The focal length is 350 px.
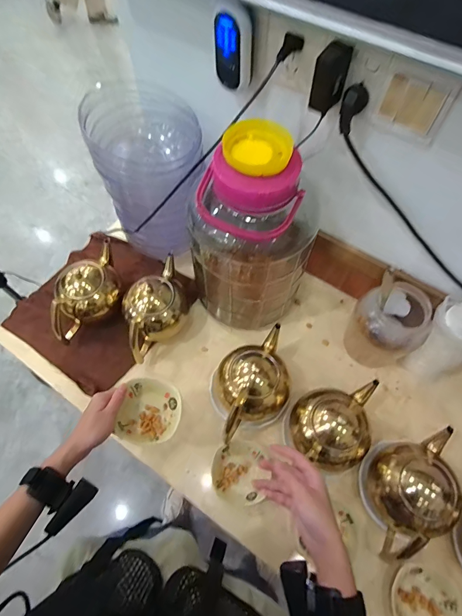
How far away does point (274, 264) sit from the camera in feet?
1.853

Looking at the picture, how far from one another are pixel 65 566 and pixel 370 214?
722 mm

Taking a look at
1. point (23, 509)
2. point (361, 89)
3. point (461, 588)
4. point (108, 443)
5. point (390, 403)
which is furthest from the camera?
point (108, 443)

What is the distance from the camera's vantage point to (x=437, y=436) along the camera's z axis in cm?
56.9

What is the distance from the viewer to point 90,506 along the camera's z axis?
1187 millimetres

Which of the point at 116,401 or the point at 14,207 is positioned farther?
the point at 14,207

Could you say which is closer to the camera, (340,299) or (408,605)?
(408,605)

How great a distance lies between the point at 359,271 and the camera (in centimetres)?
72.9

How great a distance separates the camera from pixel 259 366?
0.628m

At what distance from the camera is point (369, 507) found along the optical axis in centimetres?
57.3

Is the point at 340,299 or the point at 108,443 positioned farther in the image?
the point at 108,443

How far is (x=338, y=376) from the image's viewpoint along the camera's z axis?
705 mm

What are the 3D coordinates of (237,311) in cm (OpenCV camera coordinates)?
(1.4, 0.8, 71.8)

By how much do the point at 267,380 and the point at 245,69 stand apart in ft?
1.564

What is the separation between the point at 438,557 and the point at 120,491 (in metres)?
1.021

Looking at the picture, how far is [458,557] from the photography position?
54.7 centimetres

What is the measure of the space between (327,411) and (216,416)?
20.6cm

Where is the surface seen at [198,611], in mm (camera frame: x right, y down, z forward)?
(-38, 354, 413)

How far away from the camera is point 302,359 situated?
72.2 centimetres

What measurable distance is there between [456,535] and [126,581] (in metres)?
0.498

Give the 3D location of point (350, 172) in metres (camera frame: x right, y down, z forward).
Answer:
(0.201, -0.228, 0.595)

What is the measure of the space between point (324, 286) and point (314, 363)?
0.187 meters

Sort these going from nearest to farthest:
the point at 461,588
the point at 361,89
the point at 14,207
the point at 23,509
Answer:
the point at 23,509 → the point at 361,89 → the point at 461,588 → the point at 14,207
